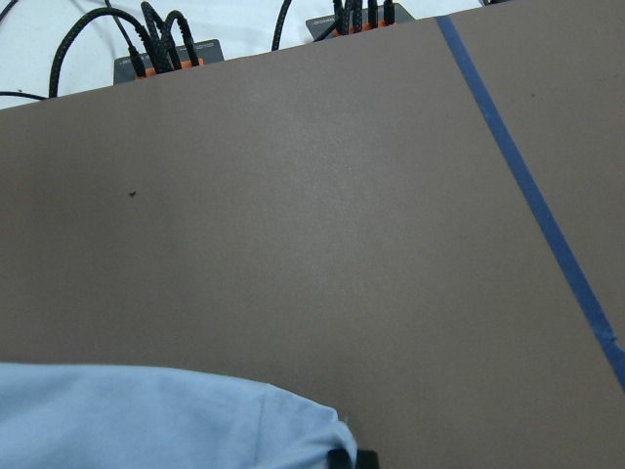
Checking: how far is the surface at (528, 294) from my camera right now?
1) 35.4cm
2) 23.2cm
2) 23.2cm
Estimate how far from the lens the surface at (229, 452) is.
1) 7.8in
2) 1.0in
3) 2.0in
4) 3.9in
1) 7.8in
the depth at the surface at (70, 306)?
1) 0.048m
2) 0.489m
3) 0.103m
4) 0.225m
4) 0.225m
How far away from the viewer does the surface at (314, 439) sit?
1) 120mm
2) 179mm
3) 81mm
2) 179mm
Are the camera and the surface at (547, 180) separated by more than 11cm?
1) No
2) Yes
2) Yes
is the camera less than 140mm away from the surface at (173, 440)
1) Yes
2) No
2) No
